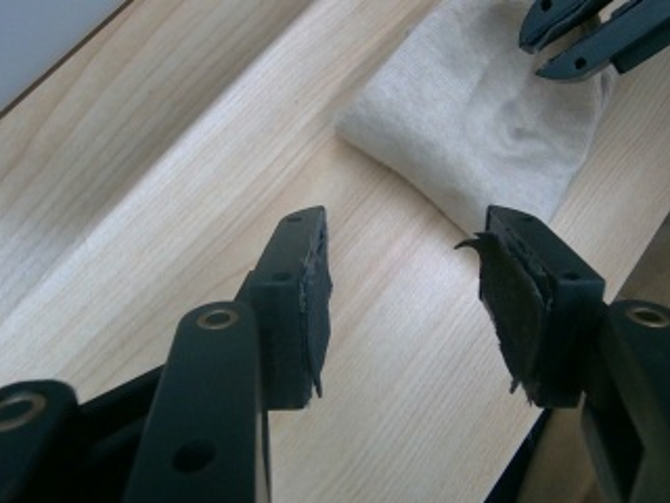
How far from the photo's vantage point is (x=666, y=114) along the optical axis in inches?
7.89

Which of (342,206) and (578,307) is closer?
(578,307)

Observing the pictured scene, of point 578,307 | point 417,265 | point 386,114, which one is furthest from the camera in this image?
point 417,265

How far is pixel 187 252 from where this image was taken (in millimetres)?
163

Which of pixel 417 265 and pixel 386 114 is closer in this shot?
pixel 386 114

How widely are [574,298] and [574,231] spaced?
13.3cm

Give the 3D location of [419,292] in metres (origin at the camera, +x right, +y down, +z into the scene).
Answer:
(0.033, 0.016, 0.174)

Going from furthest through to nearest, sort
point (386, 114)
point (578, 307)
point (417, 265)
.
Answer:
point (417, 265) > point (386, 114) > point (578, 307)

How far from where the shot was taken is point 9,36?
0.145m

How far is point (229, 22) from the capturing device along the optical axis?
172 millimetres

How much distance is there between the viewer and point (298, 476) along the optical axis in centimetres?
16.2

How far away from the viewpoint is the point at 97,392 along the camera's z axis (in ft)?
0.508

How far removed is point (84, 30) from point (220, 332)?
0.465 feet

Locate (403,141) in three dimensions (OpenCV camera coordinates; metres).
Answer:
(0.024, -0.039, 0.158)

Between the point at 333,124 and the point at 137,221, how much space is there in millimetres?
79

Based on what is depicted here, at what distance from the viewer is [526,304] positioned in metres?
0.080

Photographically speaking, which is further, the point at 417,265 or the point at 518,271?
the point at 417,265

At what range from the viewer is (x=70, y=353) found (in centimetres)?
15.5

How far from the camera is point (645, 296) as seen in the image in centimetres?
21.5

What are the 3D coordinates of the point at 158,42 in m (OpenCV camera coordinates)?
(-0.063, -0.075, 0.168)

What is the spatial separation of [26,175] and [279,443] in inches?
4.88

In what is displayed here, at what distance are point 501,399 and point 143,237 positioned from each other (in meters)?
0.147

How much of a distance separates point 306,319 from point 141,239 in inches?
4.25
